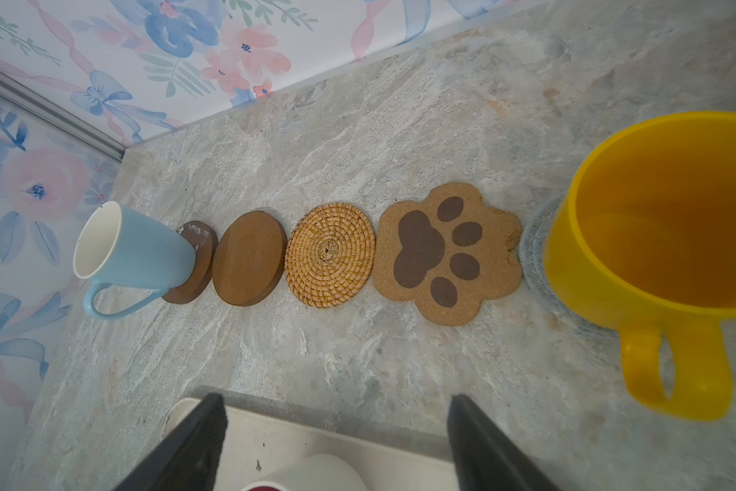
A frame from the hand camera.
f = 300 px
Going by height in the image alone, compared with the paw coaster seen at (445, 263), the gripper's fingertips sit lower.
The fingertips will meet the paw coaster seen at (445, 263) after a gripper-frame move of 9.6 centimeters to the right, 4.2 centimeters down and 15.4 centimeters forward.
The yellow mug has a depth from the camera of 18.9 centimeters.
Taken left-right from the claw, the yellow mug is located 21.2 centimeters to the right.
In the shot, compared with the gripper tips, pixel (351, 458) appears lower.
